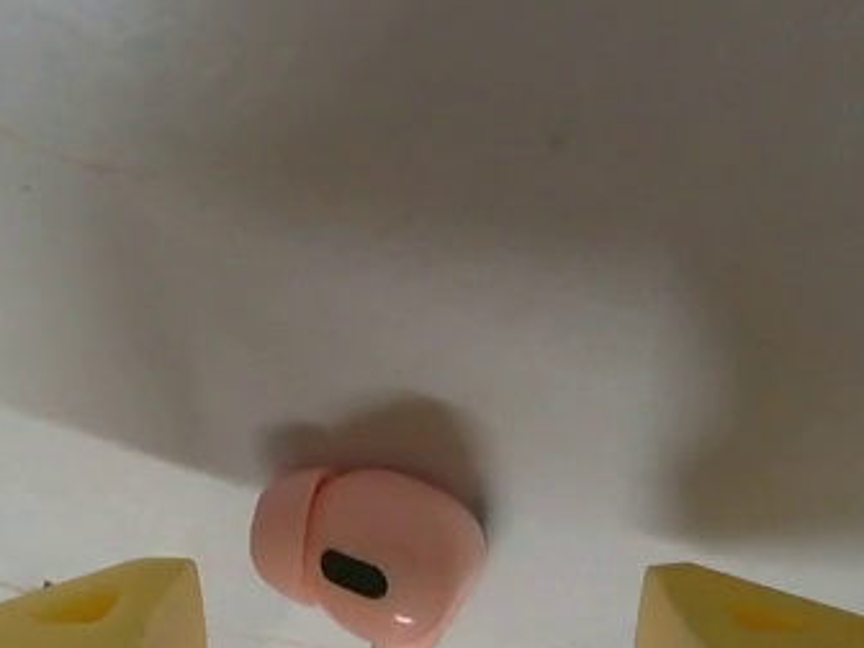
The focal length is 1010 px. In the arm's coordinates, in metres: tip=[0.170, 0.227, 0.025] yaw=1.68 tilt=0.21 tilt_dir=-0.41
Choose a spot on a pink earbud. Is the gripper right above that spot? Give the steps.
Pink earbud: at (379, 549)
Going straight down, the gripper lands at: (420, 609)
Error right in the picture ≈ -0.004 m
Error up in the picture ≈ 0.006 m
Picture right, in the arm's axes = (cos(yaw), sin(yaw)) = (cos(1.68), sin(1.68)) = (-0.109, 0.994)
Picture up, in the arm's axes = (-sin(yaw), cos(yaw)) = (-0.994, -0.109)
Move = error right · picture right + error up · picture up = -0.004 · (-0.109, 0.994) + 0.006 · (-0.994, -0.109) = (-0.006, -0.005) m
New position = tip + move = (0.170, 0.227) + (-0.006, -0.005) = (0.164, 0.222) m
Distance to move = √((-0.006)² + (-0.005)²) = 0.008 m
Lined up (within 0.02 m)? 0.008 < 0.02, so yes
